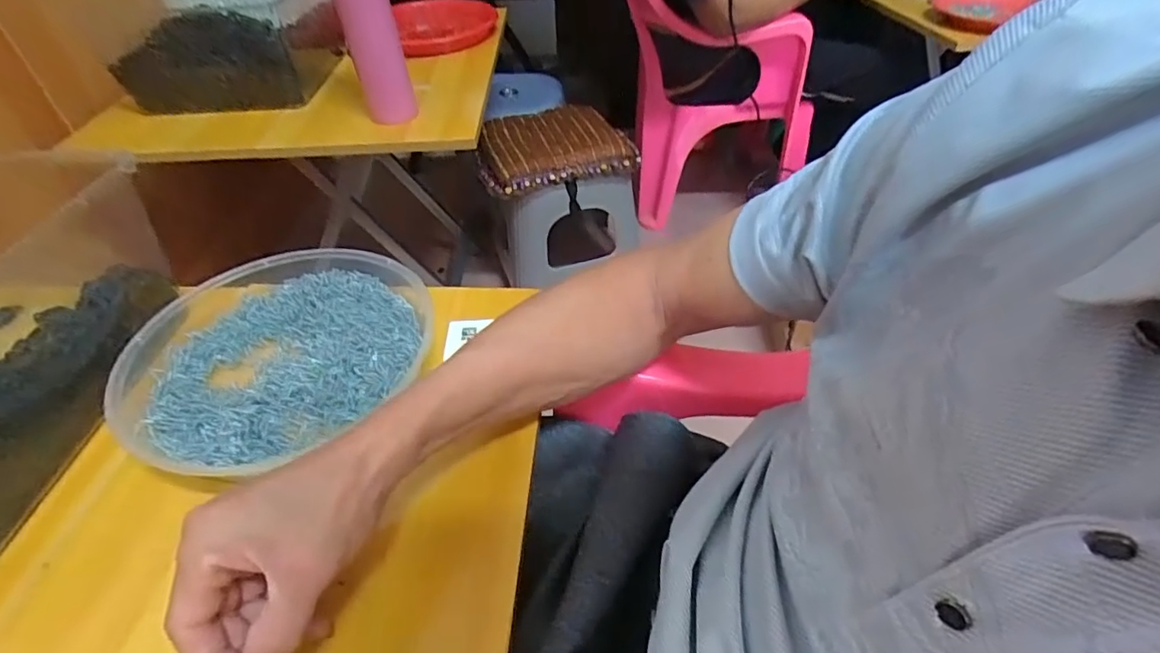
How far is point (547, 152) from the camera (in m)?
1.084
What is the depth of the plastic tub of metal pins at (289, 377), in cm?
44.5
